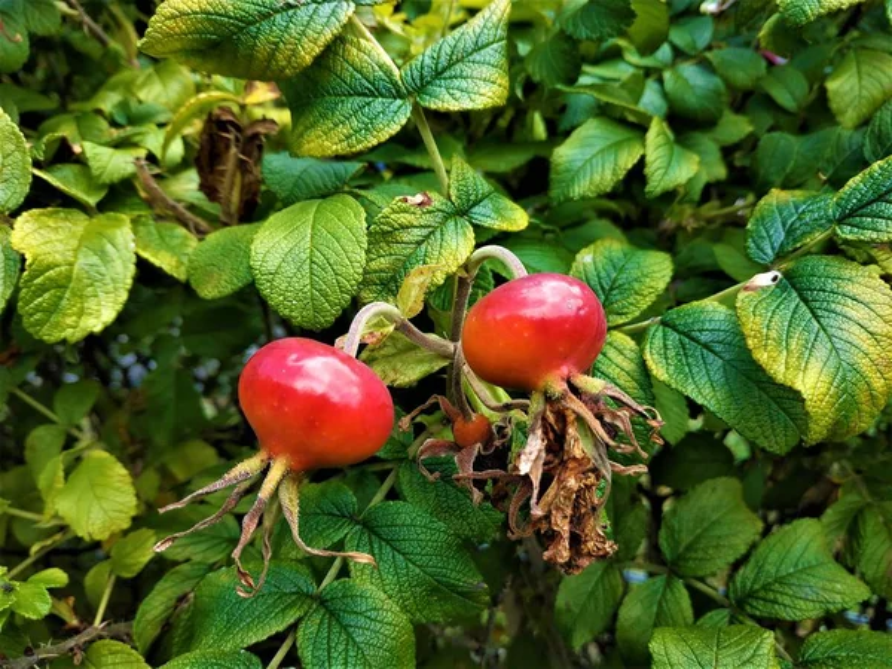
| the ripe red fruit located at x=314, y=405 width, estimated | 2.4 centimeters |
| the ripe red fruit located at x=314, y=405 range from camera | 18.1 centimeters |
